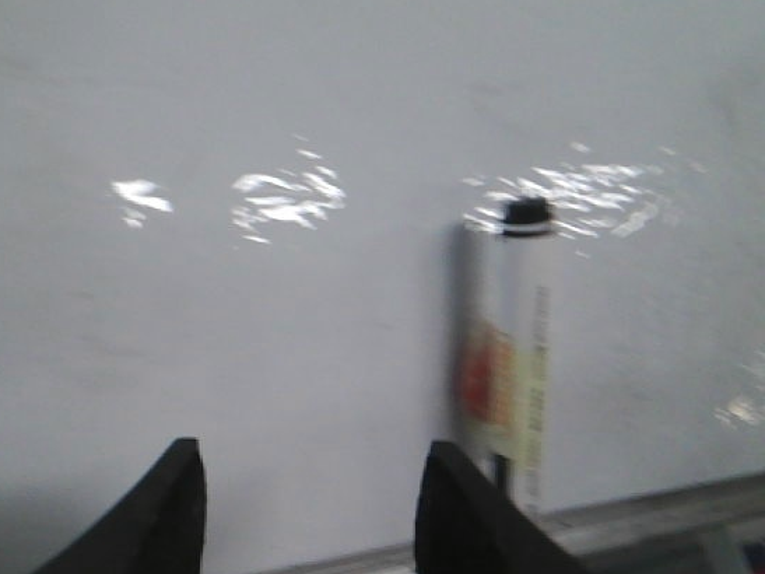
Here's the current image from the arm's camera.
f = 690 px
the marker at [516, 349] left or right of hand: Right
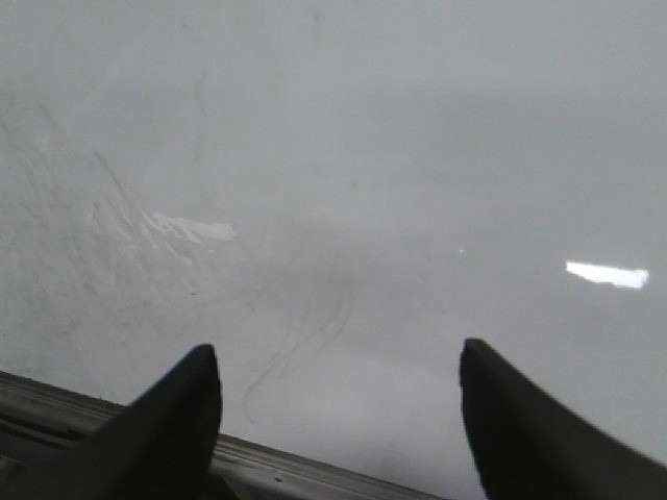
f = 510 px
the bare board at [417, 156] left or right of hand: Right
